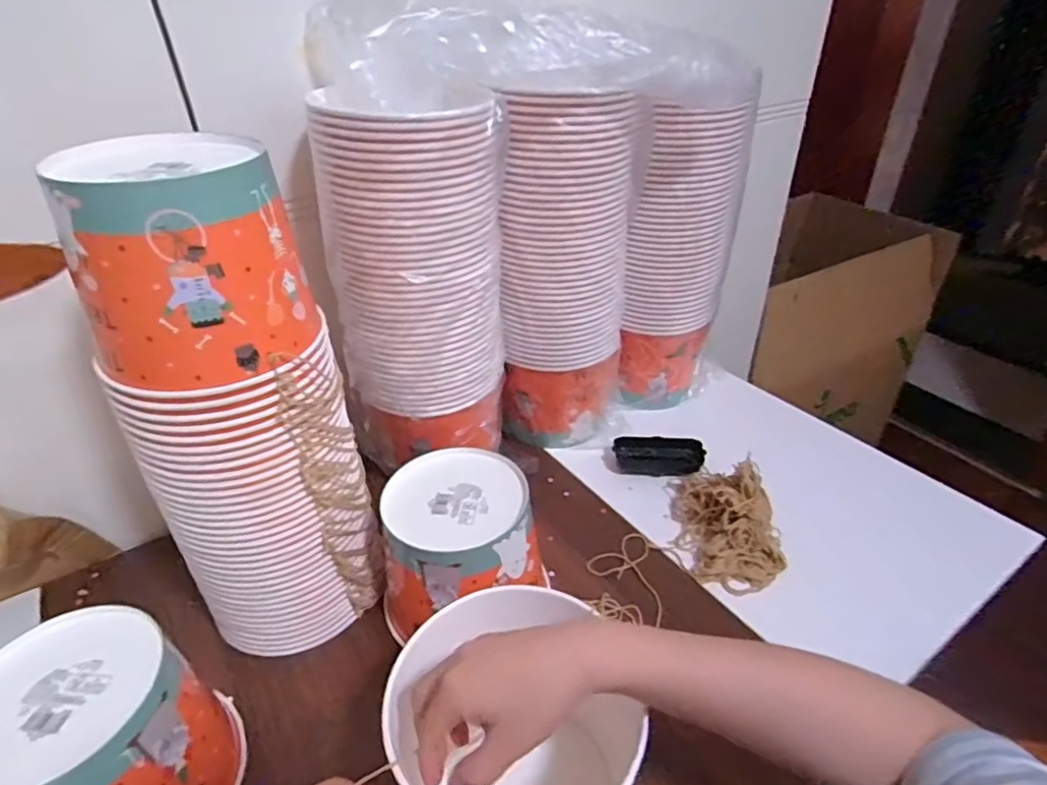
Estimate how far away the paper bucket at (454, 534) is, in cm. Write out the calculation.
Edge pixels: (404, 464), (404, 644)
True size ≈ 16.8 cm
Size in pixels = 644 - 464 = 180 px
Focal length ≈ 590 px
Depth = focal length × true size / size in pixels = 590 × 16.8 / 180 = 55.1 cm
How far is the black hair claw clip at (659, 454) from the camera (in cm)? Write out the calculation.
Edge pixels: (613, 454), (706, 454)
True size ≈ 11.7 cm
Size in pixels = 706 - 613 = 93 px
Depth = focal length × true size / size in pixels = 590 × 11.7 / 93 = 74.2 cm
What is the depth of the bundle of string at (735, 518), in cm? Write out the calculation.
Edge pixels: (703, 471), (740, 595)
True size ≈ 13.8 cm
Size in pixels = √((740 - 703)² + (595 - 471)²) = 129 px
Depth = focal length × true size / size in pixels = 590 × 13.8 / 129 = 63.1 cm
